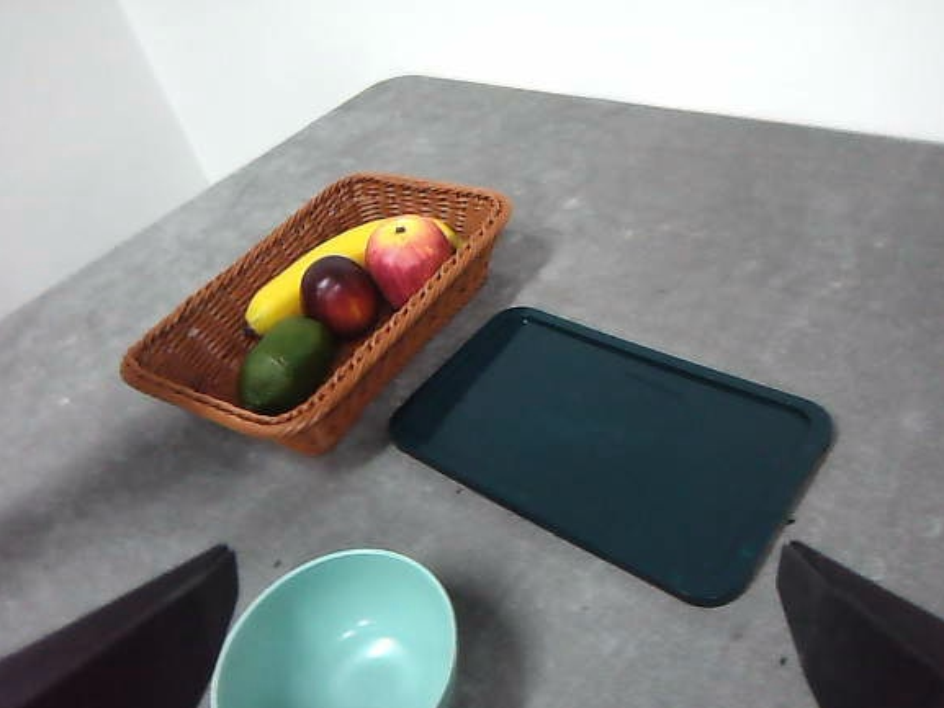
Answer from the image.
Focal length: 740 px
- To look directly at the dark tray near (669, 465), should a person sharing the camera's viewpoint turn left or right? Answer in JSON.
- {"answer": "right"}
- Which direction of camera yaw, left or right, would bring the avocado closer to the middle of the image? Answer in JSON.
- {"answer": "left"}
